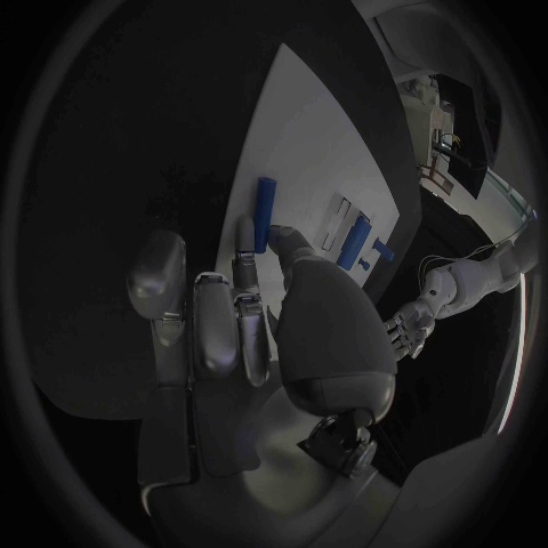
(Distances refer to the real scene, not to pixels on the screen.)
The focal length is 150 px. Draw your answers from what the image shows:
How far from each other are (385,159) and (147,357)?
0.398 metres

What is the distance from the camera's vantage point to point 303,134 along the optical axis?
0.110 m

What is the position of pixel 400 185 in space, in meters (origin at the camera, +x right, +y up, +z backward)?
(0.274, 0.150, -0.236)

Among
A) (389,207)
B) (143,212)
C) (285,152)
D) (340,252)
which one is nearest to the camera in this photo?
(143,212)

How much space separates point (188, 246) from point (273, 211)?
77 millimetres

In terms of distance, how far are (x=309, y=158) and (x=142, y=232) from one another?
0.493 ft

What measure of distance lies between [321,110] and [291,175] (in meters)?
0.059

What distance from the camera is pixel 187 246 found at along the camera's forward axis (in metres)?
0.114

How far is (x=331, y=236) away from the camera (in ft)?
0.593

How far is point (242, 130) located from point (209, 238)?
7.2cm

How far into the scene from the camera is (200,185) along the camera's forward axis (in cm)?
9.7

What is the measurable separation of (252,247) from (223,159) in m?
0.059

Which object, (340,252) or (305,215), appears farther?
(340,252)

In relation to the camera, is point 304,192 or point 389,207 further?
point 389,207

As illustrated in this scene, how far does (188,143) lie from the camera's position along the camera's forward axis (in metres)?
0.080

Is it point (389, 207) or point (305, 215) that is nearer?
point (305, 215)

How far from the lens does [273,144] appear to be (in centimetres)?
10.4

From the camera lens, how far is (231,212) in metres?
0.117

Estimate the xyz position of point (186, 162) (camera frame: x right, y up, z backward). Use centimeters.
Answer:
(-5.7, 6.1, -8.5)

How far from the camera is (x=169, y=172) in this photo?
0.271 feet

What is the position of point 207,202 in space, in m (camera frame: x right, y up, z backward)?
(-0.048, 0.043, -0.106)

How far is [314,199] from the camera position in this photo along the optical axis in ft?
0.496

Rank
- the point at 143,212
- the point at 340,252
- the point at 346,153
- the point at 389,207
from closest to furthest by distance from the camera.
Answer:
the point at 143,212
the point at 346,153
the point at 340,252
the point at 389,207
